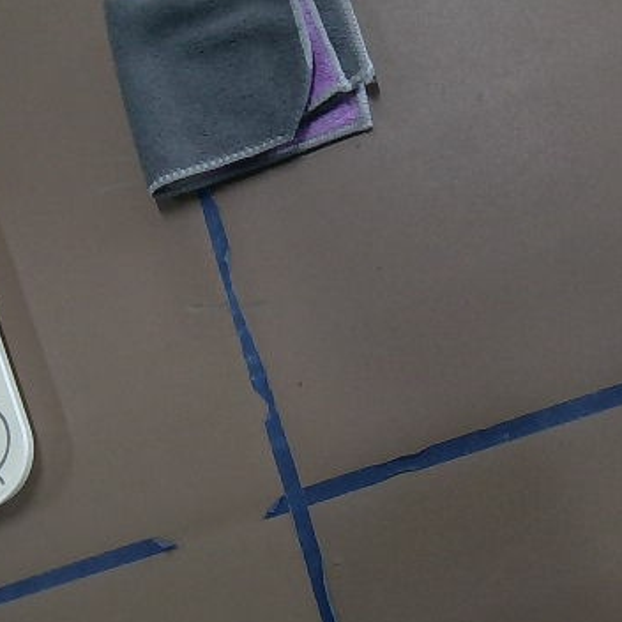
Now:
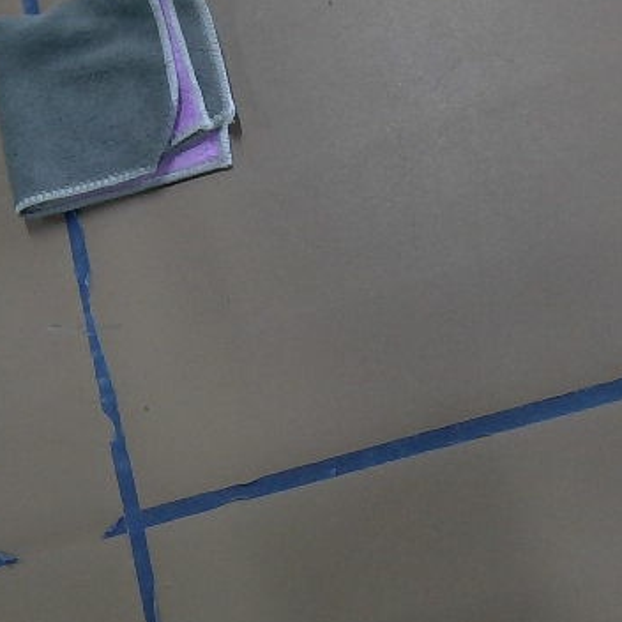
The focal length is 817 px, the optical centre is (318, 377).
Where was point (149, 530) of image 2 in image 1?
[313, 508]
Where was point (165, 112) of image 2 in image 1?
[300, 76]
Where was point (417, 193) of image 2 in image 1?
[577, 141]
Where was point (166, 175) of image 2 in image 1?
[304, 143]
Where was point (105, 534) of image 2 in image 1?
[266, 515]
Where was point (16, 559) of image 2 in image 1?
[175, 545]
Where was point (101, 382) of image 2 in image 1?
[250, 360]
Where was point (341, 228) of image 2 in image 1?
[496, 184]
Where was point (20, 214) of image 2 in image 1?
[153, 194]
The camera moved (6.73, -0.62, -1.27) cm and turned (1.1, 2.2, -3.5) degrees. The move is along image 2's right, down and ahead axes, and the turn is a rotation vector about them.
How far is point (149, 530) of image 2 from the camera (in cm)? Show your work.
Match in image 1: (313, 508)
Lens distortion: small
Without the rotation = (313, 508) rotated by (-1.1, -2.2, 3.5) degrees = (273, 523)
Disparity in x = 273 - 149 = 124 px
Pixels from centre = 273 - 318 = -45 px
Depth = (focal length * move right - pixels from centre * move ahead) / disparity = (817 * 6.73 - (-45) * (-1.27)) / 124 = (5498.41 - 57.15) / 124 = 5441.26 / 124 = 43.9 cm
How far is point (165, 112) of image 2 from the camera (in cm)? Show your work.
Match in image 1: (300, 76)
Lens distortion: small
Without the rotation = (300, 76) rotated by (-1.1, -2.2, 3.5) degrees = (287, 92)
Disparity in x = 287 - 165 = 122 px
Pixels from centre = 287 - 318 = -31 px
Depth = (focal length * move right - pixels from centre * move ahead) / disparity = (817 * 6.73 - (-31) * (-1.27)) / 122 = (5498.41 - 39.37) / 122 = 5459.04 / 122 = 44.7 cm
